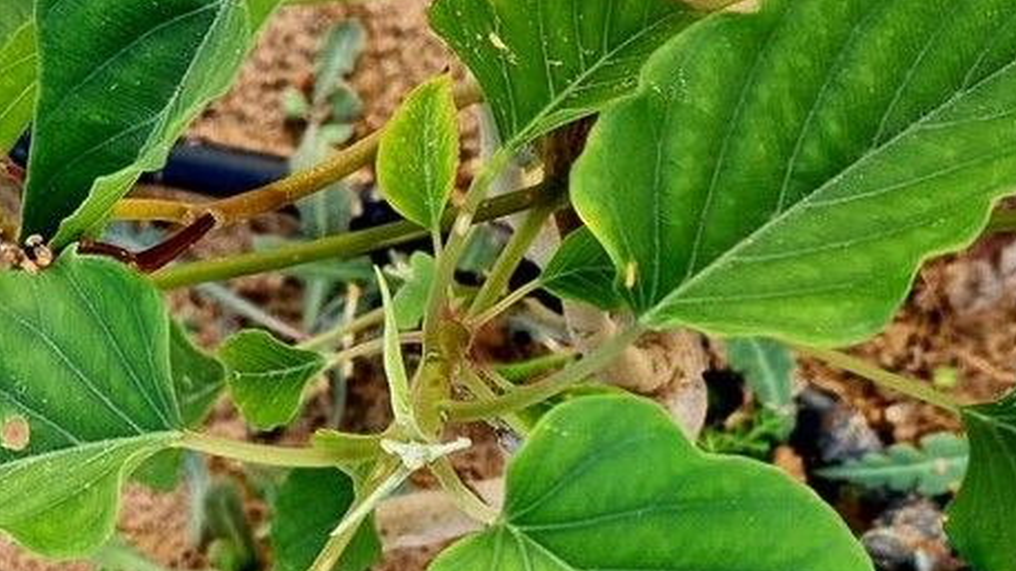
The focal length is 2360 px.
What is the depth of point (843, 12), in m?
0.491
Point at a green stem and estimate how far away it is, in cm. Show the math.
Position in the image: (325, 245)
Edges: (152, 281), (543, 192)
Size in the image = sqrt((543 - 152)^2 + (281 - 192)^2) = 401 px
Real size ≈ 10.7 cm
Depth = focal length * real size / size in the image = 2360 * 10.7 / 401 = 63.0 cm
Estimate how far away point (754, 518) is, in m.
0.485
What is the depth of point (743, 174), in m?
0.516
